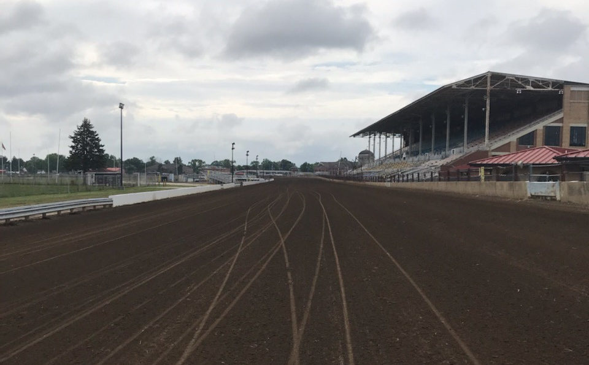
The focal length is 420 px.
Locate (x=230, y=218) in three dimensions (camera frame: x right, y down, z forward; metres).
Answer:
(-2.55, 1.44, 16.72)

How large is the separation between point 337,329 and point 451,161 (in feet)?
165

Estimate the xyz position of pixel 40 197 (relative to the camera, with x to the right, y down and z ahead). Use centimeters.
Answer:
(-1850, 112, 3061)

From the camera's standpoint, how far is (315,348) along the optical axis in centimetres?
433

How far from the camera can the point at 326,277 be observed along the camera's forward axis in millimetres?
7180

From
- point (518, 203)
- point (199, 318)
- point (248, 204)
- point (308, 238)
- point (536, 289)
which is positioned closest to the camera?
point (199, 318)

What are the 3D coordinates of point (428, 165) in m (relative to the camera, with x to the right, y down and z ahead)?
(18.14, -2.24, 56.94)

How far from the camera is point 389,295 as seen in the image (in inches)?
240

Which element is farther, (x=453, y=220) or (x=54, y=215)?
(x=54, y=215)

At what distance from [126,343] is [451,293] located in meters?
4.42

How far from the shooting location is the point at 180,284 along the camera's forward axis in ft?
22.5

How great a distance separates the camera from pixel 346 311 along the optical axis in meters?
5.45

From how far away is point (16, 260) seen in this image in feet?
29.6

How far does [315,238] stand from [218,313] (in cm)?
611

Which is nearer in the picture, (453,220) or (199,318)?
(199,318)

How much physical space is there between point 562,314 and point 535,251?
13.2 feet

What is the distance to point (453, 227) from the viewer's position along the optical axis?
12656 mm

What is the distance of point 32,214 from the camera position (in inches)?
666

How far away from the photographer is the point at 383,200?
982 inches

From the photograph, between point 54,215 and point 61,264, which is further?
point 54,215

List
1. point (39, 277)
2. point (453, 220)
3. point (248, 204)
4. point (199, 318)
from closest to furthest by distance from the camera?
point (199, 318)
point (39, 277)
point (453, 220)
point (248, 204)

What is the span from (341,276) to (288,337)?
272cm

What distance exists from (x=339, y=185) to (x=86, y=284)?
174 ft
